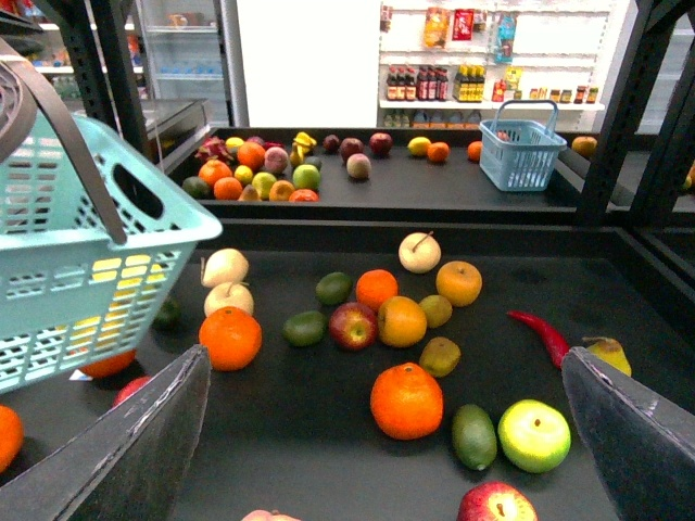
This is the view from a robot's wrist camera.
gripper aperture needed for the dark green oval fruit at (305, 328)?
5.4 cm.
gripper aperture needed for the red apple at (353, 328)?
7.8 cm.
